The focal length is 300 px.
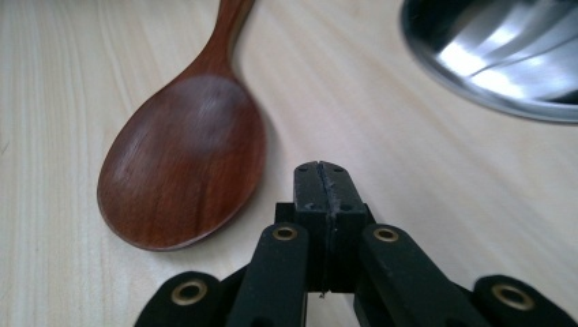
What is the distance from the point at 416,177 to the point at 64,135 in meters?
0.18

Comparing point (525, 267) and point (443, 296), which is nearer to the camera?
point (443, 296)

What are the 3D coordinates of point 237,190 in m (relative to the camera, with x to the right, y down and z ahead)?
(-0.021, 0.011, 0.121)

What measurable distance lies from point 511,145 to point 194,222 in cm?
14.6

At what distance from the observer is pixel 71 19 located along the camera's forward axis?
0.719ft

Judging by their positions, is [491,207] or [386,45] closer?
[491,207]

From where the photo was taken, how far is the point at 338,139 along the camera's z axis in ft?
0.48

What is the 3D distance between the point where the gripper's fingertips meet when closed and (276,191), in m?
0.03

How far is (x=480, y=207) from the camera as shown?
0.12m

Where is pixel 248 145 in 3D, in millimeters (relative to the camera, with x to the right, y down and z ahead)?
(-18, -8, 133)

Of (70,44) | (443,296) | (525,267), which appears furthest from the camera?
(70,44)

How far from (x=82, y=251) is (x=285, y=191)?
9.3 cm

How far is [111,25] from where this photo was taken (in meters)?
0.21

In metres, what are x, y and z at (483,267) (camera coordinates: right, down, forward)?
(0.074, 0.040, 0.112)

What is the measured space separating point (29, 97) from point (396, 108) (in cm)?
21.7

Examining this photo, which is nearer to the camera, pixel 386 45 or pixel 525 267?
pixel 525 267

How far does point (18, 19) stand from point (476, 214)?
330mm

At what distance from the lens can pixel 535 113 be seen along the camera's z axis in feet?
0.47

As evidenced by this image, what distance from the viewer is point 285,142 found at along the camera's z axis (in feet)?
0.48

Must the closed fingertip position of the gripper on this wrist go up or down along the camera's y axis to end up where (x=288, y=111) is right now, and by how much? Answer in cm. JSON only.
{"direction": "up", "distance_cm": 3.4}

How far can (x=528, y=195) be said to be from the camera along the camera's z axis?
124mm

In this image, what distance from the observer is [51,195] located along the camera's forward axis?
14.4 cm

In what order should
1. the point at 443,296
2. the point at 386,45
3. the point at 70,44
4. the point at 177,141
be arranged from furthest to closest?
1. the point at 70,44
2. the point at 386,45
3. the point at 177,141
4. the point at 443,296

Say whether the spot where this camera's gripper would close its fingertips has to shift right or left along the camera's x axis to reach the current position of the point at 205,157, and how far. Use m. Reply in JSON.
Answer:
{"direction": "left", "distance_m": 0.047}

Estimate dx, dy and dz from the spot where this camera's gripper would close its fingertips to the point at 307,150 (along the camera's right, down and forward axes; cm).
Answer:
(0.0, -1.3, 3.2)

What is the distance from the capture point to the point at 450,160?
13.6 centimetres

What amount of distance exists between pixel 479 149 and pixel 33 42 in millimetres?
290
